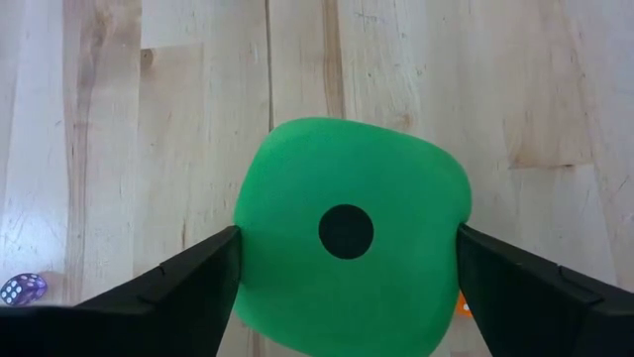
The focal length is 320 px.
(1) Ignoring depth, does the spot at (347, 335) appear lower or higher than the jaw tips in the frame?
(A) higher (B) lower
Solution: B
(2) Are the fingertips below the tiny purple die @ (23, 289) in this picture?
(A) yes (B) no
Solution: B
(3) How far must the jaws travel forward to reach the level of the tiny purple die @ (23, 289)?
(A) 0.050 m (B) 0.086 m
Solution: A
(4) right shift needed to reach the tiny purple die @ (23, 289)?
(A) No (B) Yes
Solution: A
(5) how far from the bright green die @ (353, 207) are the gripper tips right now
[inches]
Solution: 0.6 in.
